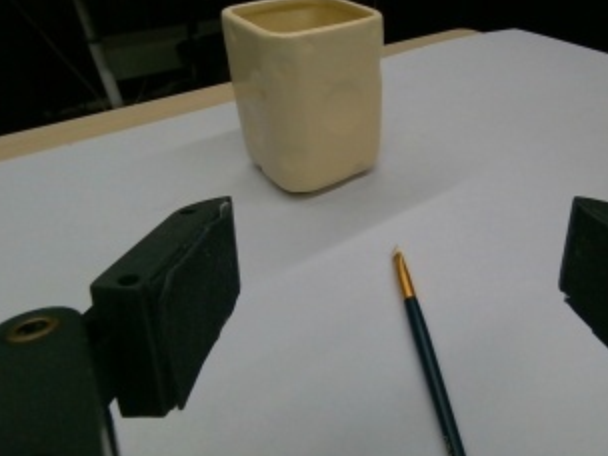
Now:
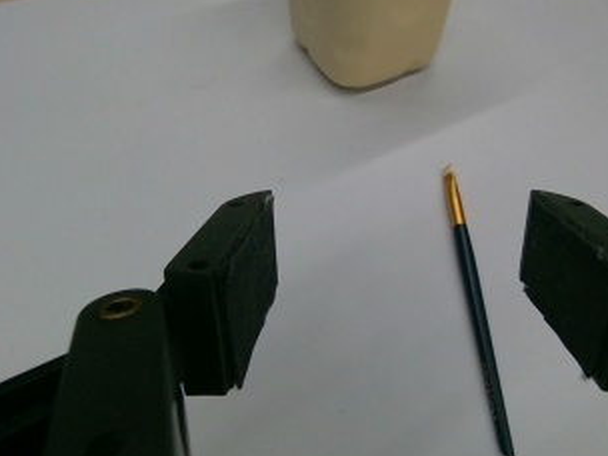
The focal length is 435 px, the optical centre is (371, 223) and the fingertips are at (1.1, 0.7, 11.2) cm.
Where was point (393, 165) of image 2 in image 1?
[342, 253]
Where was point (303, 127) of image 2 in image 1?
[256, 230]
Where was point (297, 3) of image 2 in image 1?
[247, 127]
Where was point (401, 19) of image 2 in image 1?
[336, 126]
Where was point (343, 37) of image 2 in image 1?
[285, 147]
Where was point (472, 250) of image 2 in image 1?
[424, 320]
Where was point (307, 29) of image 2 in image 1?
[257, 148]
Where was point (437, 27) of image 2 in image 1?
[372, 131]
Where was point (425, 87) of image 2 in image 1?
[372, 186]
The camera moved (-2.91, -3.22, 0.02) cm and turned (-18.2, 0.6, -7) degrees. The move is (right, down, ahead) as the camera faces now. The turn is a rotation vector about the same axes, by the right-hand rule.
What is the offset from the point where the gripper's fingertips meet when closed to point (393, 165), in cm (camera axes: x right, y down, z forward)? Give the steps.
In image 1: (342, 253)
Lens distortion: small
Corrected for the turn = (342, 253) rotated by (18.2, -0.6, 7) degrees = (342, 109)
Disparity in y = 109 − 165 = -56 px
Pixels from centre = 109 − 223 = -114 px
Depth = (focal length × move down − pixels from centre × move ahead) / disparity = (435 × (-3.22) − (-114) × 0.02) / (-56) = (-1400.7 − (-2.28)) / (-56) = -1398.42 / (-56) = 25.0 cm
Right of the camera = (x − centre x) × depth / focal length = (393 − 371) × 25.0 / 435 = 1.3 cm
Down from the camera = (y − centre y) × depth / focal length = (165 − 223) × 25.0 / 435 = -3.3 cm
From the fingertips = (right, down, depth) − fingertips = (1.3, -3.3, 25.0) − (1.1, 0.7, 11.2) = (0.2, -4.0, 13.8) cm
If I closed now, would that point be between the fingertips? no
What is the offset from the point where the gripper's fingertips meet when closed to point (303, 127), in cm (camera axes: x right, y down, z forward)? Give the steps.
In image 1: (256, 230)
Lens distortion: small
Corrected for the turn = (256, 230) rotated by (18.2, -0.6, 7) degrees = (254, 72)
Disparity in y = 72 − 127 = -55 px
Pixels from centre = 72 − 223 = -151 px
Depth = (focal length × move down − pixels from centre × move ahead) / disparity = (435 × (-3.22) − (-151) × 0.02) / (-55) = (-1400.7 − (-3.02)) / (-55) = -1397.68 / (-55) = 25.4 cm
Right of the camera = (x − centre x) × depth / focal length = (303 − 371) × 25.4 / 435 = -4.0 cm
Down from the camera = (y − centre y) × depth / focal length = (127 − 223) × 25.4 / 435 = -5.6 cm
From the fingertips = (right, down, depth) − fingertips = (-4.0, -5.6, 25.4) − (1.1, 0.7, 11.2) = (-5.1, -6.3, 14.2) cm
If I closed now, would that point be between the fingertips? no
